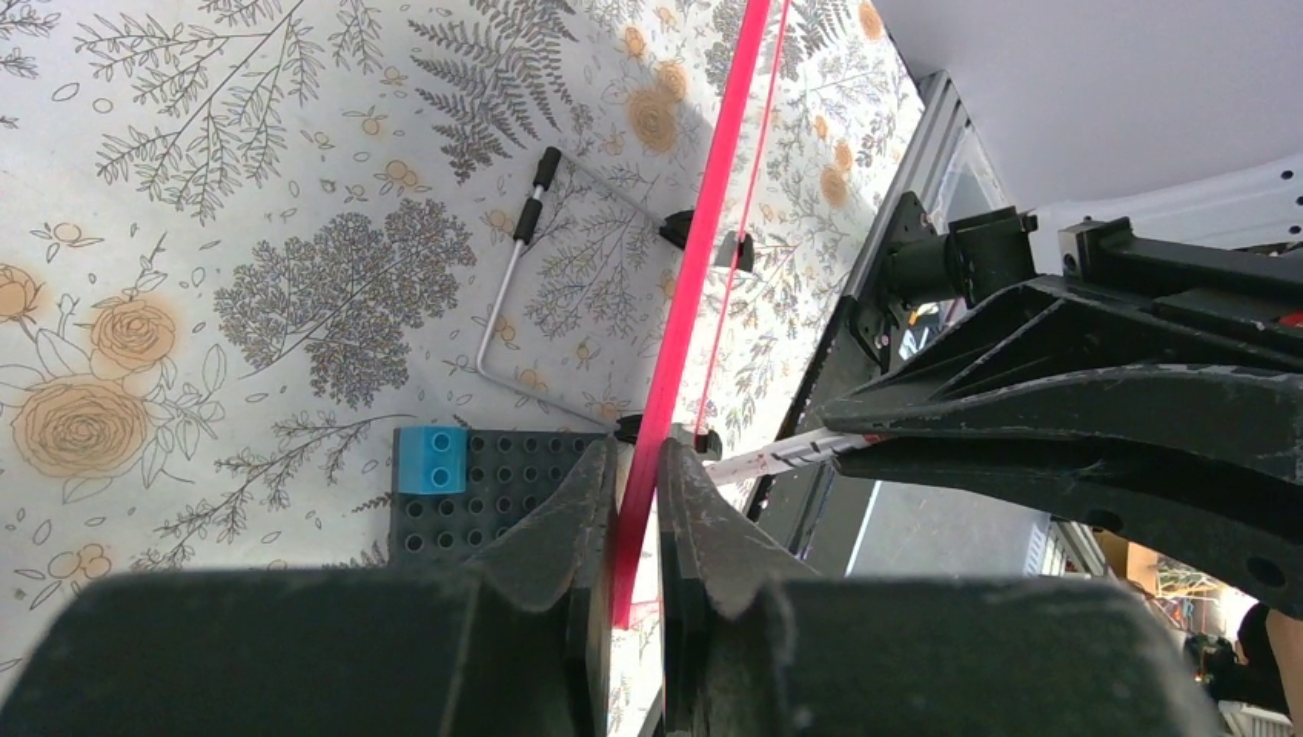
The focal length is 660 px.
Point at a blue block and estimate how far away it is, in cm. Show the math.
Pixel: (432, 444)
Edge pixels: (395, 460), (466, 460)
Size in the image = 466 − 395 = 71 px
Real size ≈ 3.4 cm
Depth = focal length × real size ÷ size in the image = 660 × 3.4 ÷ 71 = 31.6 cm
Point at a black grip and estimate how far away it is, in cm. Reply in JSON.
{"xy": [549, 161], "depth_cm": 40.1}
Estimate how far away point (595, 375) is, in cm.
41.5
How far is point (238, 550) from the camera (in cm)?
28.4
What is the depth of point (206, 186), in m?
0.288
